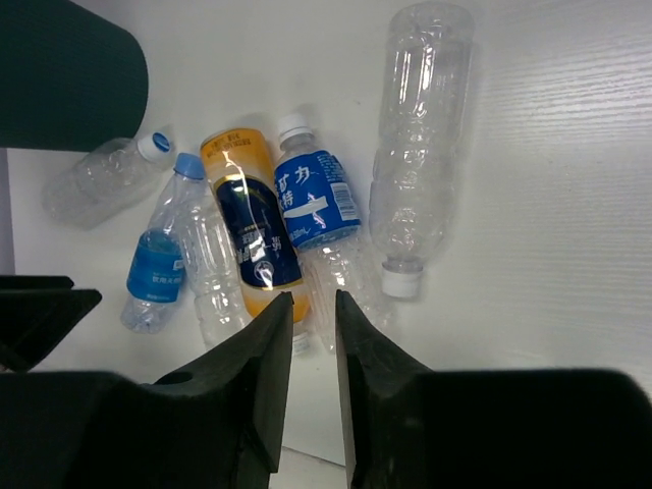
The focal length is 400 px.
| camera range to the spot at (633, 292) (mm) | 273 |
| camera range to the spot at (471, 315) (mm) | 327 |
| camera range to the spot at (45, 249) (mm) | 650 |
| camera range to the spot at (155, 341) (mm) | 527 |
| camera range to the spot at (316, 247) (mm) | 331 |
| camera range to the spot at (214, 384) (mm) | 67 |
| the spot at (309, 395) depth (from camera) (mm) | 411 |
